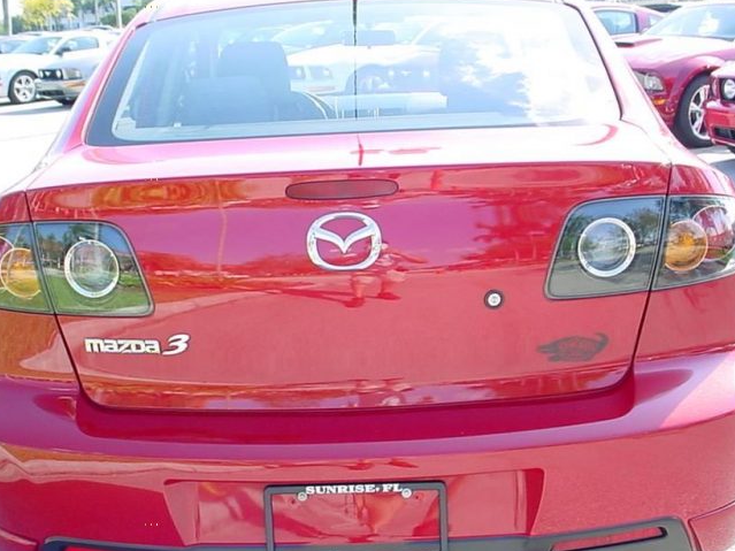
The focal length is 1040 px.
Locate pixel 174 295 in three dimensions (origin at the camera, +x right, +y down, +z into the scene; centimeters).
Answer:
(-39, 4, 207)

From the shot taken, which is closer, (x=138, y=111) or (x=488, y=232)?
(x=488, y=232)

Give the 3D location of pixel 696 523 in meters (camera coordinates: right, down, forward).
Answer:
(0.69, 0.52, 2.16)

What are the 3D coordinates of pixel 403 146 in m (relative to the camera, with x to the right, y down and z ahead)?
(0.08, -0.28, 2.22)

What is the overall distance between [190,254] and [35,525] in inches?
26.5

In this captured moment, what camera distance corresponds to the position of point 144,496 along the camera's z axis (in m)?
2.06

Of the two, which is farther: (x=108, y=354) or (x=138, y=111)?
(x=138, y=111)

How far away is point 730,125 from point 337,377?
7906 millimetres

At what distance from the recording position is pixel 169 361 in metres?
2.10

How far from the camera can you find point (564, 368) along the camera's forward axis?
2.10 m

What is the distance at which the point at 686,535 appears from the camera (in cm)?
216

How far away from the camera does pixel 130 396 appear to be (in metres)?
2.12

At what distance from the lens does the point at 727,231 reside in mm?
2215

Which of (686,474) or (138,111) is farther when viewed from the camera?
(138,111)

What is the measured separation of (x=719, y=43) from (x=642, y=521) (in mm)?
9944

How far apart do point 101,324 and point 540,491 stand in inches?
37.1

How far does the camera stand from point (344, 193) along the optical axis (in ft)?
6.68

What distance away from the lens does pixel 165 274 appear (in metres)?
2.07

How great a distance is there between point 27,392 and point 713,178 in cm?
154

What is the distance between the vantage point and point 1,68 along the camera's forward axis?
21.1 metres

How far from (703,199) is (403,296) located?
680mm
